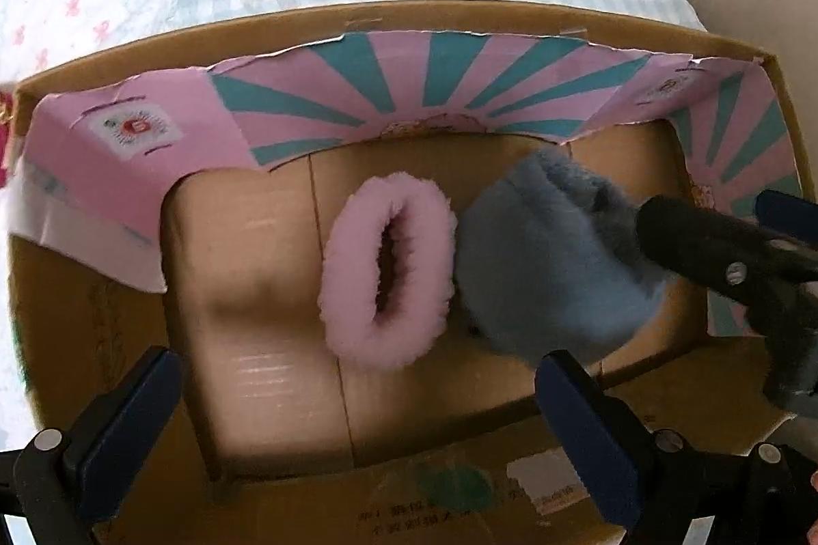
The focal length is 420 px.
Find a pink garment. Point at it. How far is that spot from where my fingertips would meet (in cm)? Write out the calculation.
Where the fingertips would meet: at (357, 361), depth ≈ 13.1 cm
Pink garment: at (400, 204), depth ≈ 14.9 cm
Forward = object depth - fingertip depth = 14.9 - 13.1 = 1.8 cm
Right of the fingertips ≈ 1.5 cm
Down from the fingertips ≈ -5.2 cm
Straight-line distance = √(forward² + right² + down²) = √(1.8² + 1.5² + (-5.2)²) = 5.7 cm
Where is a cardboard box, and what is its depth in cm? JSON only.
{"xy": [301, 484], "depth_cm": 16.5}
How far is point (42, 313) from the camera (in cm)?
9.5
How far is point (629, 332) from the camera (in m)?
0.125
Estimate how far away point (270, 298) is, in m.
0.178
